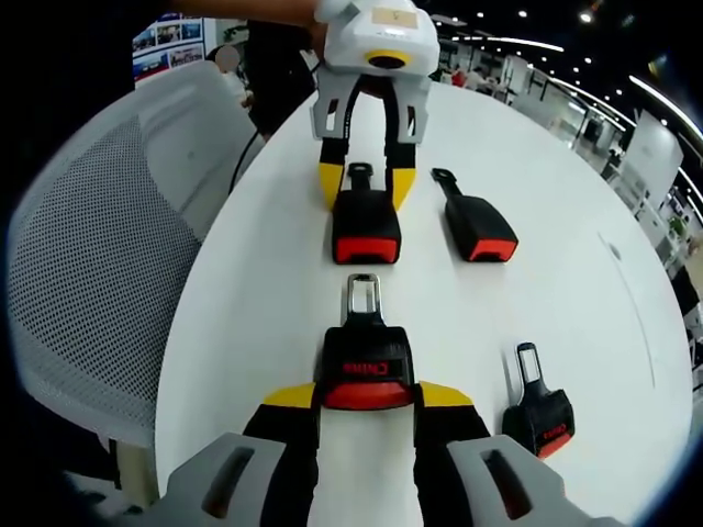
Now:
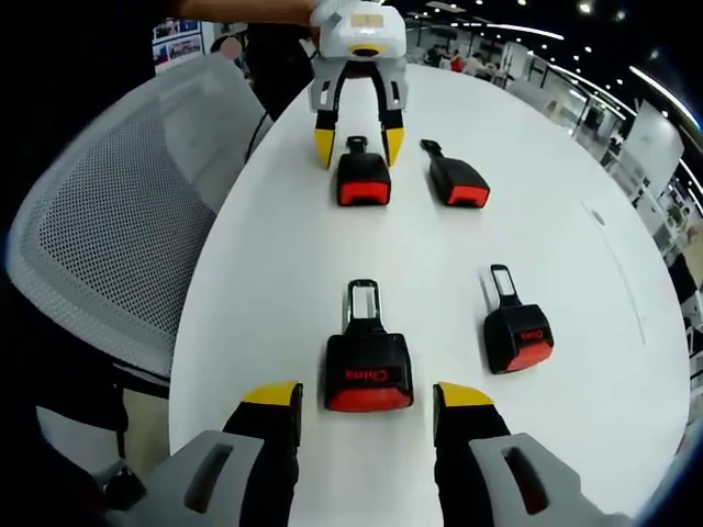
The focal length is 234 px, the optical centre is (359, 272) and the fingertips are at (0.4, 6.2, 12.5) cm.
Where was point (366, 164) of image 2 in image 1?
[371, 207]
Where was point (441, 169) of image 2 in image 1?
[460, 213]
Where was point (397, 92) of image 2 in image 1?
[413, 121]
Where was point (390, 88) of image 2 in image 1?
[405, 115]
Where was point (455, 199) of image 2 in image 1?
[477, 254]
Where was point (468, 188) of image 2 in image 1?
[494, 241]
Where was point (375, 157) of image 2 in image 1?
[381, 197]
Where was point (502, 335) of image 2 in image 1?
[524, 432]
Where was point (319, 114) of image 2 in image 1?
[324, 143]
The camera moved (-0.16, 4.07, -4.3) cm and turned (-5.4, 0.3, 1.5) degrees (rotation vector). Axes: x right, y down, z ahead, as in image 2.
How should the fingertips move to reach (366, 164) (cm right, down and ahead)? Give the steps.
In image 1: (371, 207)
Lens distortion: too large to triangulate
Depth ~ 22.7 cm
Right of the camera ~ 0.7 cm
Down from the camera ~ -11.5 cm
Offset = (right, down, depth) - fingertips = (0.7, -11.5, 22.7) - (0.4, 6.2, 12.5) = (0.3, -17.7, 10.2) cm
Between the fingers? no
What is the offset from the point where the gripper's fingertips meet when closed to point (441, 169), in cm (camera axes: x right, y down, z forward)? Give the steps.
In image 1: (460, 213)
Lens distortion: too large to triangulate
Depth ~ 23.2 cm
Right of the camera ~ 9.1 cm
Down from the camera ~ -11.6 cm
Offset = (right, down, depth) - fingertips = (9.1, -11.6, 23.2) - (0.4, 6.2, 12.5) = (8.7, -17.8, 10.7) cm
Between the fingers? no
